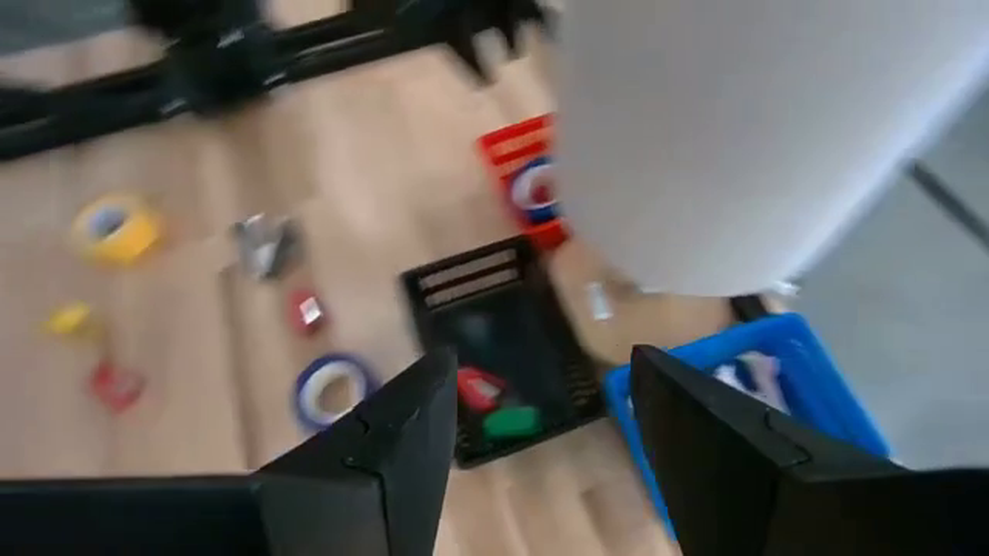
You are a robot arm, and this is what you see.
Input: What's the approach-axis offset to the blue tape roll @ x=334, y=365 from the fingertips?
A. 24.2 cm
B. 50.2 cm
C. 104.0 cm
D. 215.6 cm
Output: A
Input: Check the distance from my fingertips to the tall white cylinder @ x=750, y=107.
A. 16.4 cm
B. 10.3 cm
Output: B
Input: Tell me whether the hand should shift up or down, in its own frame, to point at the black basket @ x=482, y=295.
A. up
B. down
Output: B
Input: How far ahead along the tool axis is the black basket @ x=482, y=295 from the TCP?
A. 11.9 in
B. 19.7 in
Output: A
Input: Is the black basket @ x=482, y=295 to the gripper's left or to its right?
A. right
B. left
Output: B
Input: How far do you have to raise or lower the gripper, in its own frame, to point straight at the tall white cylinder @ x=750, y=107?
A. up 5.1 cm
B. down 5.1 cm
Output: A
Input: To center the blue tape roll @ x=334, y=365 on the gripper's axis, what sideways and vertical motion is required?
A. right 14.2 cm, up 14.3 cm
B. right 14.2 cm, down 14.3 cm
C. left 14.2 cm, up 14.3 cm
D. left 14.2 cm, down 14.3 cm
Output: D
